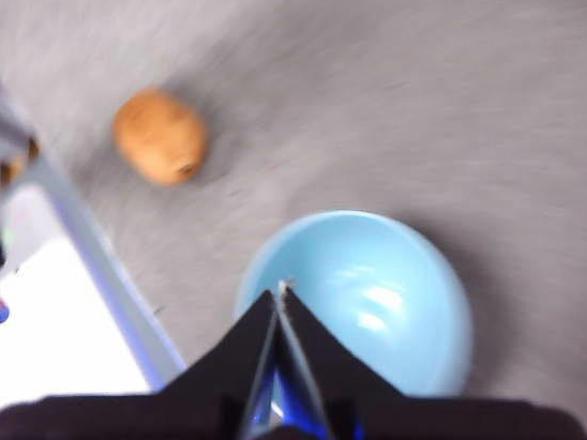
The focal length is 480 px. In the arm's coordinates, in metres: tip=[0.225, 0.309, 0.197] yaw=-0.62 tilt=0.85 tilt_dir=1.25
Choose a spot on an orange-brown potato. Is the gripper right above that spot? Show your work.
Orange-brown potato: at (160, 134)
Where the gripper would land: (377, 372)
Offset right in the image ≈ -0.143 m
Offset up in the image ≈ 0.172 m
Image right, in the arm's axes = (cos(yaw), sin(yaw)) = (cos(-0.62), sin(-0.62)) = (0.814, -0.581)
Image up, in the arm's axes = (-sin(yaw), cos(yaw)) = (0.581, 0.814)
Move = offset right · image right + offset up · image up = -0.143 · (0.814, -0.581) + 0.172 · (0.581, 0.814) = (-0.016, 0.223) m
Goal = tip + move = (0.225, 0.309) + (-0.016, 0.223) = (0.209, 0.532) m
Length of the move = √((-0.016)² + 0.223²) = 0.224 m
Lined up (within 0.02 m)? 0.224 ≥ 0.02, so no
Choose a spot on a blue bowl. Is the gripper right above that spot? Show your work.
Blue bowl: at (381, 288)
Where the gripper would land: (377, 372)
Offset right in the image ≈ 0.008 m
Offset up in the image ≈ 0.051 m
Image right, in the arm's axes = (cos(yaw), sin(yaw)) = (cos(-0.62), sin(-0.62)) = (0.814, -0.581)
Image up, in the arm's axes = (-sin(yaw), cos(yaw)) = (0.581, 0.814)
Move = offset right · image right + offset up · image up = 0.008 · (0.814, -0.581) + 0.051 · (0.581, 0.814) = (0.036, 0.037) m
Goal = tip + move = (0.225, 0.309) + (0.036, 0.037) = (0.261, 0.346) m
Length of the move = √(0.036² + 0.037²) = 0.052 m
Lined up (within 0.02 m)? 0.052 ≥ 0.02, so no
